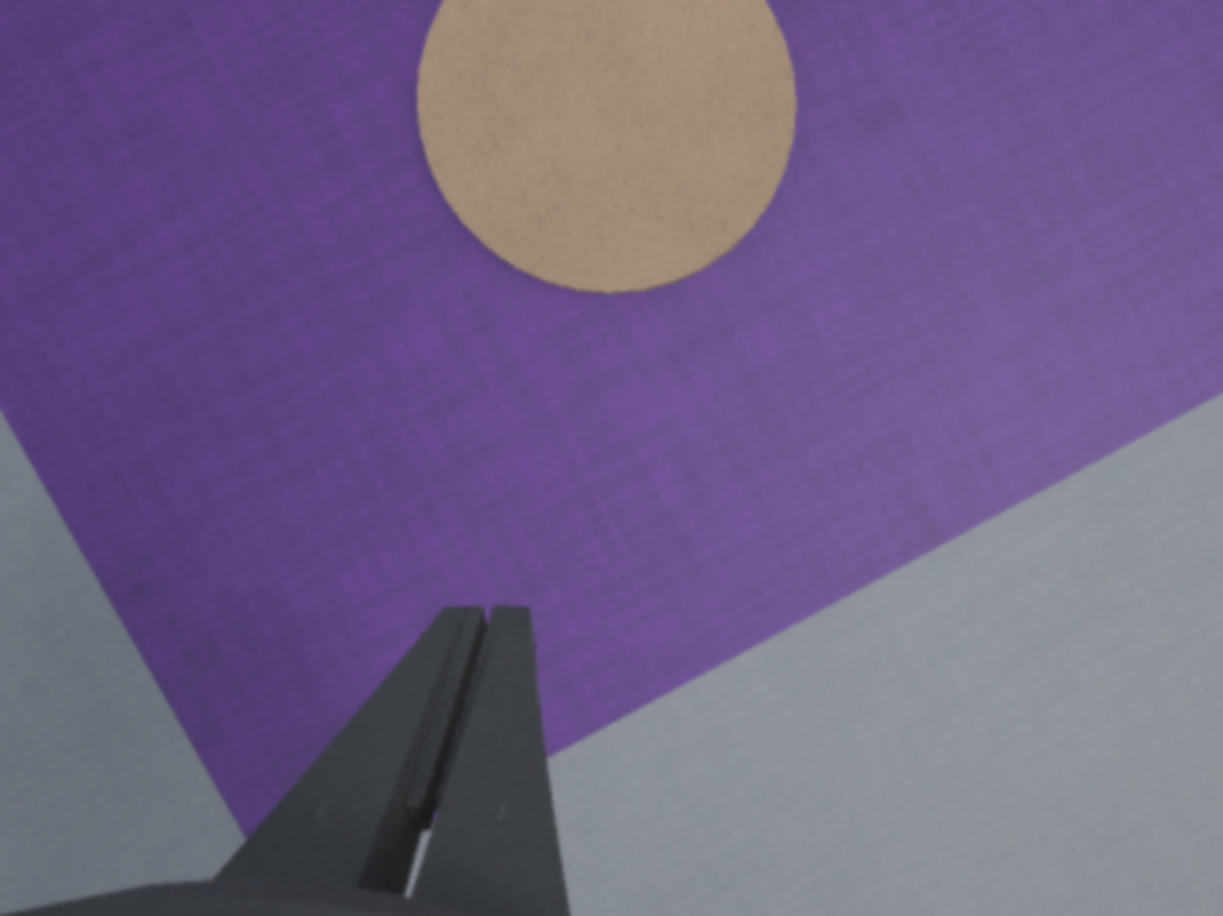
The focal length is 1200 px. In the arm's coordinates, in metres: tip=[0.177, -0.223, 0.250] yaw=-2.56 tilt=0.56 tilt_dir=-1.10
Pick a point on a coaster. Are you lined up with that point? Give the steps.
Coaster: pixel (607, 130)
Spot straight below the gripper: (609, 517)
Gap right in the picture ≈ 0.001 m
Gap up in the picture ≈ 0.094 m
Picture right, in the arm's axes = (cos(yaw), sin(yaw)) = (cos(-2.56), sin(-2.56)) = (-0.836, -0.549)
Picture up, in the arm's axes = (-sin(yaw), cos(yaw)) = (0.549, -0.836)
Move = gap right * picture right + gap up * picture up = 0.001 * (-0.836, -0.549) + 0.094 * (0.549, -0.836) = (0.051, -0.079) m
Target = tip + move = (0.177, -0.223) + (0.051, -0.079) = (0.228, -0.302) m
Length of the move = sqrt(0.051^2 + (-0.079)^2) = 0.094 m
Lined up (within 0.02 m)? 0.094 >= 0.02, so no
